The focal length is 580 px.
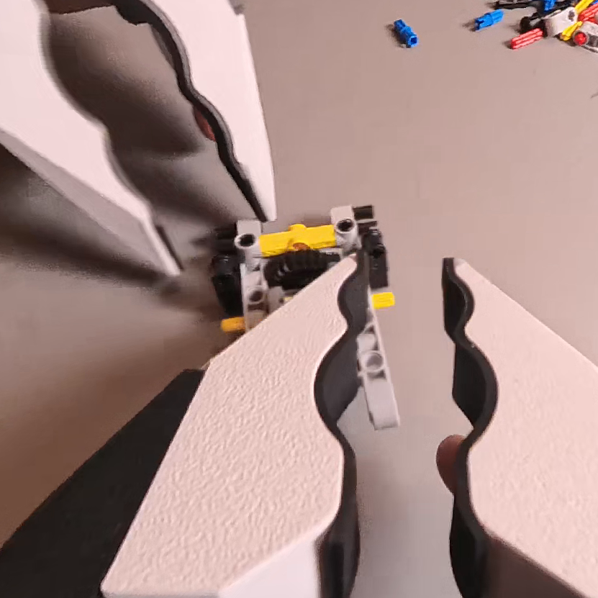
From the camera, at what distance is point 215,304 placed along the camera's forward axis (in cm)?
21.0

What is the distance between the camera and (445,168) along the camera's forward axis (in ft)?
0.743

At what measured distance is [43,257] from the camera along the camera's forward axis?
228mm

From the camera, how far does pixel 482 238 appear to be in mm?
209

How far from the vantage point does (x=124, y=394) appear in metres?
0.199

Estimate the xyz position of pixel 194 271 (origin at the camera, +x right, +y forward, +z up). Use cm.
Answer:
(-3.4, 21.7, 0.9)

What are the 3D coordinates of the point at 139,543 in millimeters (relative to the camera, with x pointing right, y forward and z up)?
(-18, 72, -29)

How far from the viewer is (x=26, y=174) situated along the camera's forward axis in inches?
9.74

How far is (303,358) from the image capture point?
0.099 metres

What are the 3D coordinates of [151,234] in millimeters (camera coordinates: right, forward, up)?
(-43, 191, 20)

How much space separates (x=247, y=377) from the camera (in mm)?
97

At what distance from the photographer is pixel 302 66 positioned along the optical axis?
0.262 metres
